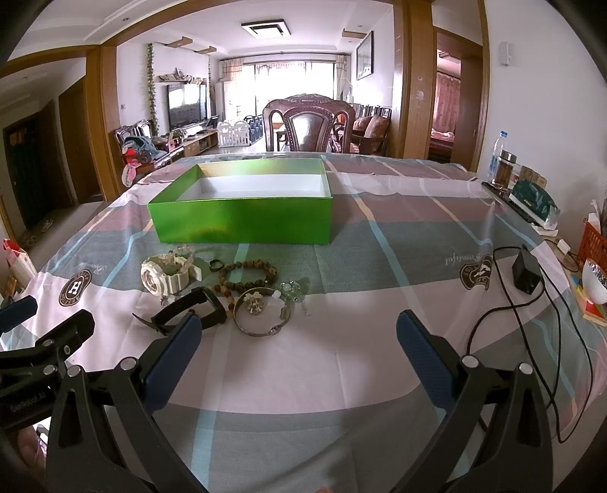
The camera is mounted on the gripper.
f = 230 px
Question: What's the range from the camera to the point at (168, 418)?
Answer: 13.3cm

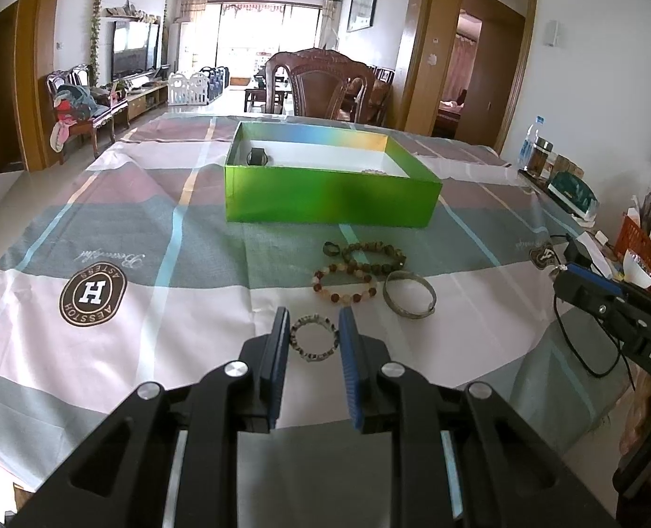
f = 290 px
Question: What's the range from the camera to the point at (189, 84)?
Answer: 369.4cm

